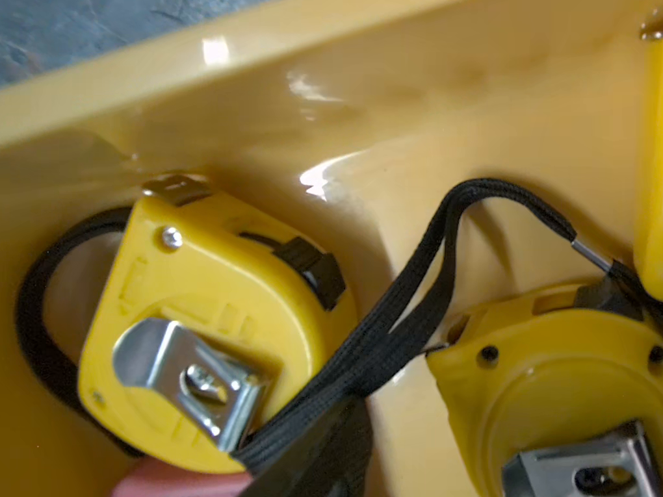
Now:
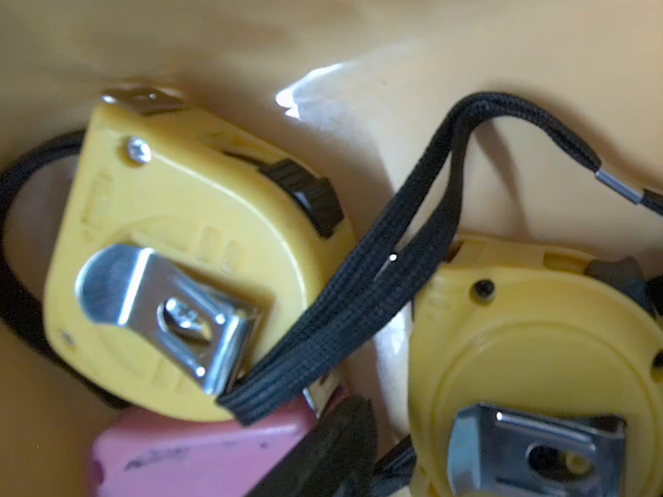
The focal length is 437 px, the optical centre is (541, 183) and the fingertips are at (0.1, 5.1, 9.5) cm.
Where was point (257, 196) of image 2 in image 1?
[271, 277]
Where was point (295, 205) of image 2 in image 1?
[304, 283]
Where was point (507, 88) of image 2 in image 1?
[493, 174]
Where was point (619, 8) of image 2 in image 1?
[591, 107]
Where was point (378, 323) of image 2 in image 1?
[376, 383]
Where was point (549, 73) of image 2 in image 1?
[531, 161]
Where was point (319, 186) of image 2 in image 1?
[325, 261]
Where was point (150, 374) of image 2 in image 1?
[170, 431]
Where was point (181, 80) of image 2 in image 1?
[207, 168]
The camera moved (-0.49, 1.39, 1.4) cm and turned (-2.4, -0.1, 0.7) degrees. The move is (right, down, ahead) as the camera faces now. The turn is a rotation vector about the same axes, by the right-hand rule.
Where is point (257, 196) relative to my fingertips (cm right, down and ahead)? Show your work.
Same point in image 1: (271, 277)
Lens distortion: small, but non-square pixels can throw off triangulation
Estimated depth ≈ 8.5 cm
Right of the camera = (x - centre x) * depth / focal length = (257 - 541) * 8.5 / 437 = -5.5 cm
Down from the camera = (y - centre y) * depth / focal length = (196 - 183) * 8.5 / 437 = 0.3 cm
Offset = (right, down, depth) - fingertips = (-5.5, 0.3, 8.5) - (0.1, 5.1, 9.5) = (-5.6, -4.8, -1.0) cm
Is that point where the fingertips would close? no
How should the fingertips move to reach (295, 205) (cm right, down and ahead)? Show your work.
Same point in image 1: (304, 283)
Lens distortion: small, but non-square pixels can throw off triangulation
Estimated depth ≈ 8.8 cm
Right of the camera = (x - centre x) * depth / focal length = (295 - 541) * 8.8 / 437 = -5.0 cm
Down from the camera = (y - centre y) * depth / focal length = (205 - 183) * 8.8 / 437 = 0.4 cm
Offset = (right, down, depth) - fingertips = (-5.0, 0.4, 8.8) - (0.1, 5.1, 9.5) = (-5.1, -4.7, -0.7) cm
Is that point where the fingertips would close? no
